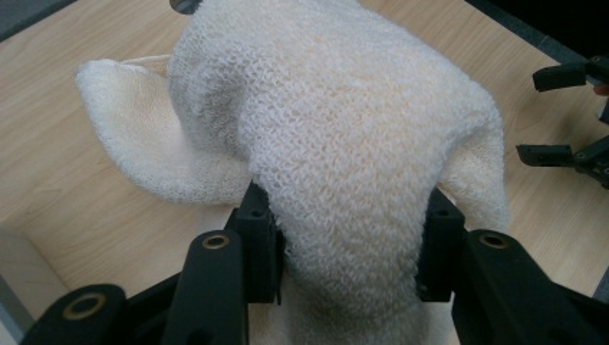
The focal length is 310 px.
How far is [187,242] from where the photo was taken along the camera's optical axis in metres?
0.273

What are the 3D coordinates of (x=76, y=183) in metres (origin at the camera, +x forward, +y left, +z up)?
(0.285, 0.210, -0.010)

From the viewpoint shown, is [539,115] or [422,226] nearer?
[422,226]

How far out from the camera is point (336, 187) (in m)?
0.073

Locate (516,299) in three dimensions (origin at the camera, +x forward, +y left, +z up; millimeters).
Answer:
(52, -36, -21)

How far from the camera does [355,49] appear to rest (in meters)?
0.082

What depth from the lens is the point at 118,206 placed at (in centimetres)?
28.0

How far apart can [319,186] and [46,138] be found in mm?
339

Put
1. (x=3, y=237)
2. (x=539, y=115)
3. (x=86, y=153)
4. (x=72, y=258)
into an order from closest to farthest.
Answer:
(x=3, y=237) → (x=72, y=258) → (x=86, y=153) → (x=539, y=115)

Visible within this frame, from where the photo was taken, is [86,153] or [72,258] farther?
[86,153]

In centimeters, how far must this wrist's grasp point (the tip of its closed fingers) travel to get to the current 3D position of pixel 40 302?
21.9

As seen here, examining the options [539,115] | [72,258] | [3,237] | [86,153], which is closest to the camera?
[3,237]

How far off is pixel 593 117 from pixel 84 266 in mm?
530

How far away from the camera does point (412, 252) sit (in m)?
0.076

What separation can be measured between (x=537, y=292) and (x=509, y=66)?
0.388 m

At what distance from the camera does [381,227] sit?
0.073 m

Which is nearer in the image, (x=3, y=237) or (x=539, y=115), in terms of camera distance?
(x=3, y=237)

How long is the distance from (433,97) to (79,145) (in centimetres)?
33.1

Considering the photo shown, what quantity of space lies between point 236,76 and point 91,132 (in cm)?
29.0

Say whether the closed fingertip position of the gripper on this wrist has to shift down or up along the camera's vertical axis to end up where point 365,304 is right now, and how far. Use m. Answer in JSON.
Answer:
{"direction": "down", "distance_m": 0.025}

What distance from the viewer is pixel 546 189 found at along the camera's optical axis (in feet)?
1.014

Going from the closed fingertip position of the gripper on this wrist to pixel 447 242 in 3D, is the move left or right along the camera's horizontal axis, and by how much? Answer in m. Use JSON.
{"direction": "right", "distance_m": 0.024}

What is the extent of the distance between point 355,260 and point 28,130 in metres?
0.364

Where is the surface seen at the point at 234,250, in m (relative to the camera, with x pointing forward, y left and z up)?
(0.067, 0.015, -0.017)

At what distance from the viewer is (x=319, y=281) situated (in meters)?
0.078

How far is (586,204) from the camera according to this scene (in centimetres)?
30.6

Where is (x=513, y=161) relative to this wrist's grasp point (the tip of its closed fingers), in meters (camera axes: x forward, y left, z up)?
(0.203, -0.204, 0.019)
